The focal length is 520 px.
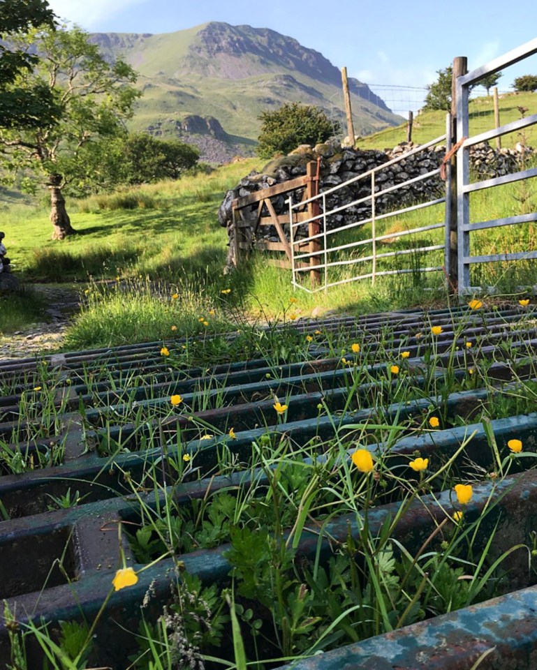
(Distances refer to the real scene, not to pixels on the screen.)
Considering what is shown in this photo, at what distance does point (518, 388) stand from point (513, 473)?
0.46m

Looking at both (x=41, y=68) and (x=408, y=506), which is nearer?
(x=408, y=506)

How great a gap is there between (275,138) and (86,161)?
50.4 feet

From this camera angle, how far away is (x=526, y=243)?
6.50 meters

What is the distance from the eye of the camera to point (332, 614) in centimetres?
86

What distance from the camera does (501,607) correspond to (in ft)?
2.56

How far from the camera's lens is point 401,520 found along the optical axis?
3.47ft

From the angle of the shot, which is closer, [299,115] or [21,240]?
[21,240]

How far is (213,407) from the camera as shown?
2129mm

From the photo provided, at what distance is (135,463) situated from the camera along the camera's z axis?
1.49m

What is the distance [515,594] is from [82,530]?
843 mm

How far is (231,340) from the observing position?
350 cm

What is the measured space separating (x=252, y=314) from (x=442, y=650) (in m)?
6.45

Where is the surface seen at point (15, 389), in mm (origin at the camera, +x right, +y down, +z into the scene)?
(-1399, 299, 2855)

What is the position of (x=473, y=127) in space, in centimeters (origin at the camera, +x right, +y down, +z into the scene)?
(1032, -1047, 2602)

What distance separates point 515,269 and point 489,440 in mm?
3969

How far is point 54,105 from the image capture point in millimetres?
11484

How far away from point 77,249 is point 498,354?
18.0 metres

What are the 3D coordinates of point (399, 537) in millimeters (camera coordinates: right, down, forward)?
(265, 410, 1047)

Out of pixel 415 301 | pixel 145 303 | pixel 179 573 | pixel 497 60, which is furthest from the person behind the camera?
pixel 145 303

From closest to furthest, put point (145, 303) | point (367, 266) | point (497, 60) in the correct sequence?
point (497, 60) < point (145, 303) < point (367, 266)

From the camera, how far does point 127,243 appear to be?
711 inches

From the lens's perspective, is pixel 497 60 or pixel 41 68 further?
pixel 41 68
